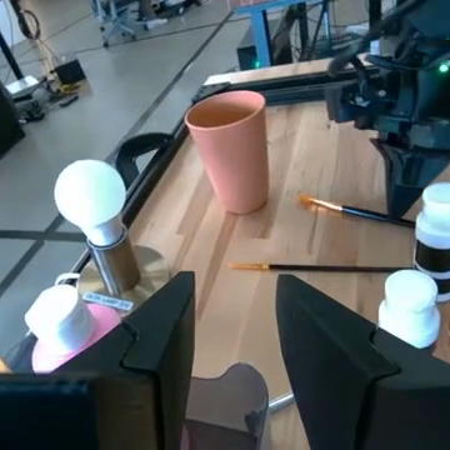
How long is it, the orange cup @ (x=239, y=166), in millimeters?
~136 mm
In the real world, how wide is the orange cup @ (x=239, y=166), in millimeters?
~71 mm
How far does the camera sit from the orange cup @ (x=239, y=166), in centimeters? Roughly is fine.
~43 cm
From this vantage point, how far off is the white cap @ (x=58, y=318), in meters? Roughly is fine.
~0.19 m
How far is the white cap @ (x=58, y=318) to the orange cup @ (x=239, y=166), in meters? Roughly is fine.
~0.29 m
